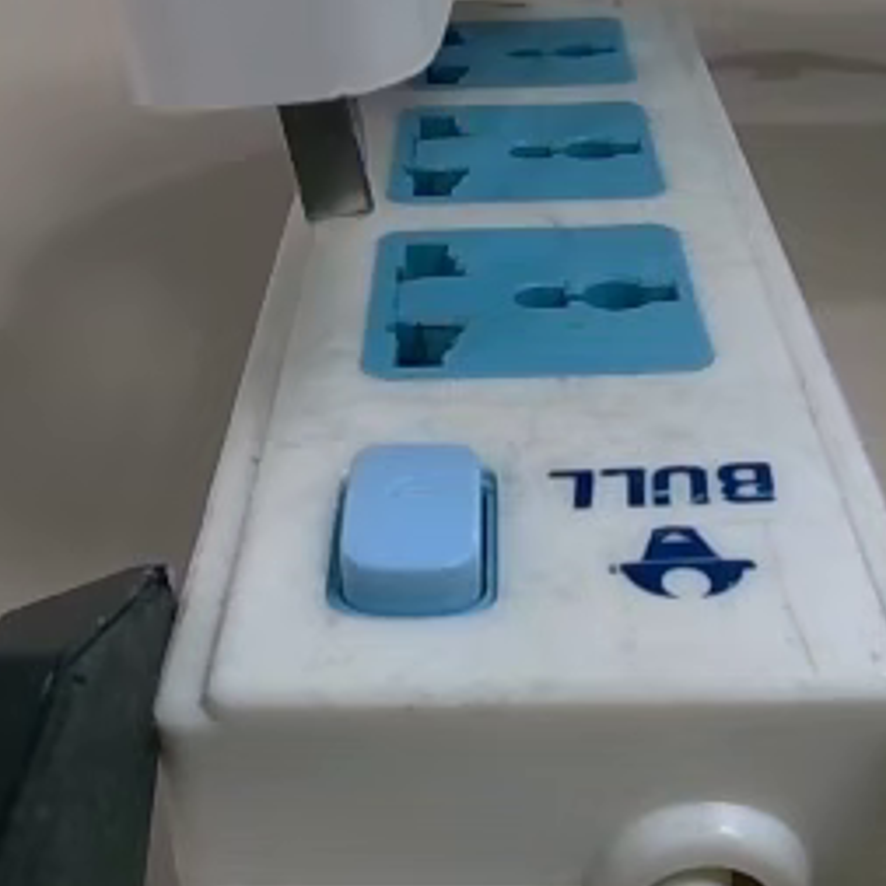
[request] how wide would u say the blue switch @ (418,499) is
[reply] 1.1 cm
